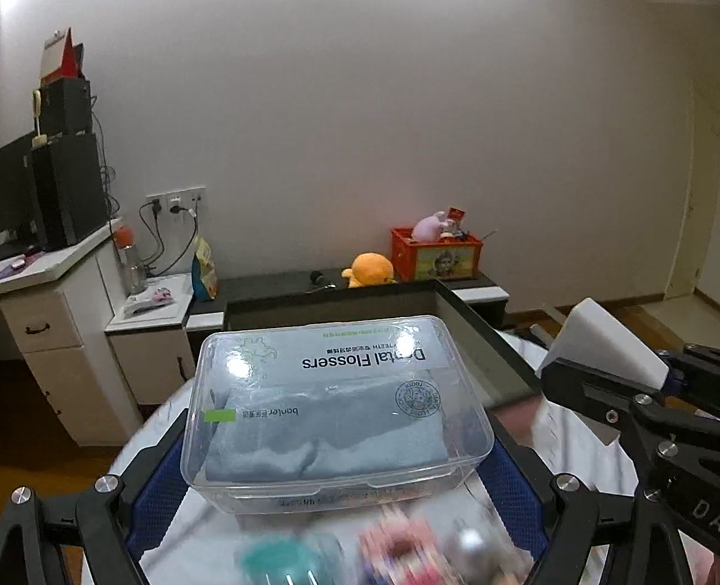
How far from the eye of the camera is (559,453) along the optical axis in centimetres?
25.1

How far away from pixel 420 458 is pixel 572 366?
6.1 cm

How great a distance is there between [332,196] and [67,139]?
3.336ft

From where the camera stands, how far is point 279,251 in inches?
53.10

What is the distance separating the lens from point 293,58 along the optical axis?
40.70 inches

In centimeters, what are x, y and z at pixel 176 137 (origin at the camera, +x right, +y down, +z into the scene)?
(-66.4, -59.3, 105.3)

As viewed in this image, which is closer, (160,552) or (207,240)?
(160,552)

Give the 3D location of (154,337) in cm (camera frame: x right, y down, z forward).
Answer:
(-66.3, 13.9, 96.2)

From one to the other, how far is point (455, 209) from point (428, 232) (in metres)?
0.257

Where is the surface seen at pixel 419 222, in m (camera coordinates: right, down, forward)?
(0.254, -0.302, 1.438)

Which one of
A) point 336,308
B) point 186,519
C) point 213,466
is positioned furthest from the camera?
point 336,308

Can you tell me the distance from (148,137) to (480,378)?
1.325 meters

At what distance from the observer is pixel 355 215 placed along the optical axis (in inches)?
53.64

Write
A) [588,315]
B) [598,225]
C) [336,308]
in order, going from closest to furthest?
[588,315]
[336,308]
[598,225]

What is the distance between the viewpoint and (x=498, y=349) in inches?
12.44

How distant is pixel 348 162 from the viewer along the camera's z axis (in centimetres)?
126.3

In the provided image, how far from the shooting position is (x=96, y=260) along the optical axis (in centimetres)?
89.4

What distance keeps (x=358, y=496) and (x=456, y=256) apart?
4.209 feet

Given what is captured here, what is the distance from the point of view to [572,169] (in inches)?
58.93

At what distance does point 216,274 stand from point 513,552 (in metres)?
1.372

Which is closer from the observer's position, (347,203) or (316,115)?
(316,115)

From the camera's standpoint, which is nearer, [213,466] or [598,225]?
[213,466]

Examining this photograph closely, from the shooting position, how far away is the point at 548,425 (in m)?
0.283
